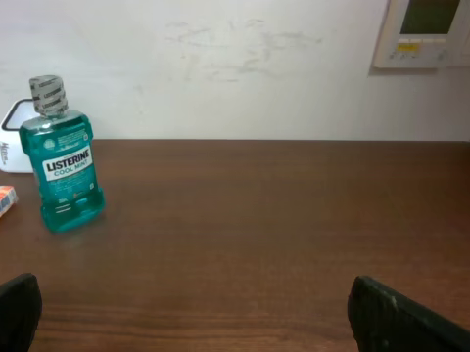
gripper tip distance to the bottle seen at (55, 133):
28.5 cm
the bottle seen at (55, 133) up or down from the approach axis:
down
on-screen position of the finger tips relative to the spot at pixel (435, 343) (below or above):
above
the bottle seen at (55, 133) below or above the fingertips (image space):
above
